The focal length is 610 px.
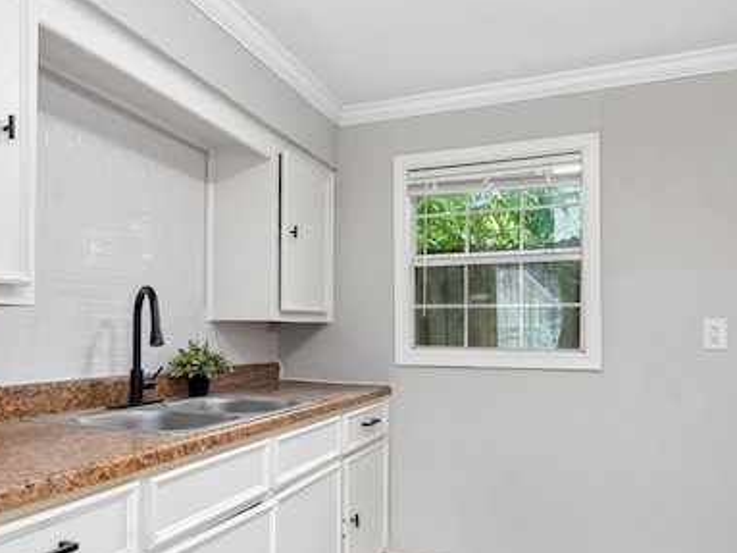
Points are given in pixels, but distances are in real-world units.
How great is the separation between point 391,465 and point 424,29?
1969 millimetres

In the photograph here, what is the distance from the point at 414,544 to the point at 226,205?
6.07 ft

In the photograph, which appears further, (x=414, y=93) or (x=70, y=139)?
(x=414, y=93)

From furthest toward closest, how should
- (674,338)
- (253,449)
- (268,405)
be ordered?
(674,338) → (268,405) → (253,449)

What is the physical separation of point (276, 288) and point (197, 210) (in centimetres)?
48

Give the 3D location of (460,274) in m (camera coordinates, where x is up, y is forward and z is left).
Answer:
(0.00, 3.06, -0.44)

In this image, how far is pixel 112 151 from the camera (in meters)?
2.07

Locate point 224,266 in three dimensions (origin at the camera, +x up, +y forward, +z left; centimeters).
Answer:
(4, 265, 64)

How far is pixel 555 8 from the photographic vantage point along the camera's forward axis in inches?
91.5

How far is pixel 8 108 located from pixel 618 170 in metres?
2.41

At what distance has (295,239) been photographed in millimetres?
2758

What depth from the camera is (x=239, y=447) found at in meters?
1.64

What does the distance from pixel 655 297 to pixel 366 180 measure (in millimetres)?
1443

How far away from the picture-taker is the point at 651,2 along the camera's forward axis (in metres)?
2.31

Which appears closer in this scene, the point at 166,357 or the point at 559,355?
the point at 166,357

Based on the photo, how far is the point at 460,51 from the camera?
2638 millimetres

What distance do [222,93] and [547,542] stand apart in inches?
92.0

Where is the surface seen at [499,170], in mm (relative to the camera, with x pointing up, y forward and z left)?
(501, 3038, -613)

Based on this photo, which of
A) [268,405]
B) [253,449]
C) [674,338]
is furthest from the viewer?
[674,338]

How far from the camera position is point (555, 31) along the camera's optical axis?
8.22 ft

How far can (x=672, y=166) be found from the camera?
2.75 meters

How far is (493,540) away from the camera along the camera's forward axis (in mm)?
2832

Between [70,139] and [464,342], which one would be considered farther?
[464,342]
